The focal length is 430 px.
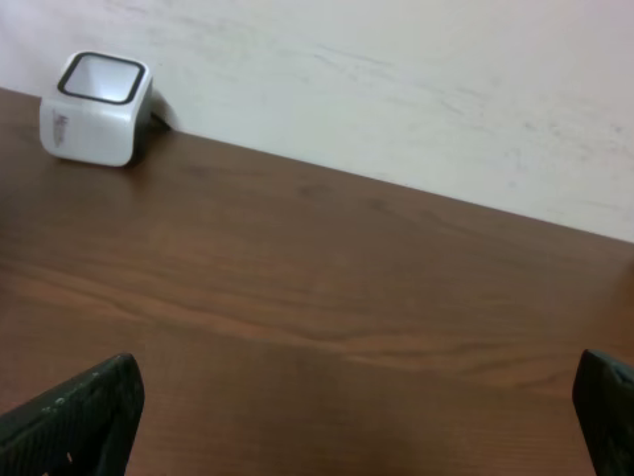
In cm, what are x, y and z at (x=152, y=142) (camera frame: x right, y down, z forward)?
(-20.5, -12.0, 55.4)

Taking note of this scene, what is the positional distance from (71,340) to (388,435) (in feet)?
0.699

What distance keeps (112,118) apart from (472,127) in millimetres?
431

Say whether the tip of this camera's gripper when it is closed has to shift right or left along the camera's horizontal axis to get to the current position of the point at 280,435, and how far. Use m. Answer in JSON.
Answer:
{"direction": "left", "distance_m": 0.029}

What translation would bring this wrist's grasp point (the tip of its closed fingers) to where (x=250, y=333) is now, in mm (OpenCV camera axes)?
(-56, 36, 229)

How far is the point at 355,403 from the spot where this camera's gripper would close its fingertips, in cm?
21.1

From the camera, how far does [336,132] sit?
22.82 inches

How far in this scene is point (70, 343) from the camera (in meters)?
0.285

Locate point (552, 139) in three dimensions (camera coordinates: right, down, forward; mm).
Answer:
(324, -136, 562)

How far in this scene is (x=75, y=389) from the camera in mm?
80

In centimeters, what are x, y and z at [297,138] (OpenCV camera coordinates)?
(-2.5, -13.6, 58.8)

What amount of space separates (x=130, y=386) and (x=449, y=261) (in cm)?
42.3

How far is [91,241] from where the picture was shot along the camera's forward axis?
1.221 ft

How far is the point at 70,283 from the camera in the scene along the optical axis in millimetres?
328

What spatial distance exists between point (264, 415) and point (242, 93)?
0.422m

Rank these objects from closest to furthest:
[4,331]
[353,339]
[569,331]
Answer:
[4,331] < [353,339] < [569,331]

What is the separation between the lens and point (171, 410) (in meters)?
0.260

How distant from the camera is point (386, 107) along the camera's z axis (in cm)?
55.7

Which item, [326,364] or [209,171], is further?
[209,171]

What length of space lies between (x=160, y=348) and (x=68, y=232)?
0.152 m

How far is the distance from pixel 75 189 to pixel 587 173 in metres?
0.640

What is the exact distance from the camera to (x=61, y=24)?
1.750ft

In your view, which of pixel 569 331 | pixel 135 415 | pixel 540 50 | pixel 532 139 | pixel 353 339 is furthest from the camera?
pixel 532 139

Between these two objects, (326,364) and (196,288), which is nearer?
(326,364)

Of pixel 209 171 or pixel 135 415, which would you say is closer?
pixel 135 415

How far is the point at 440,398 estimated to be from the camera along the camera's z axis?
307mm

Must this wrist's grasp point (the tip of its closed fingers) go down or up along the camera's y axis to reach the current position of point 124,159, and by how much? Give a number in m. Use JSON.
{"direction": "up", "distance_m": 0.118}
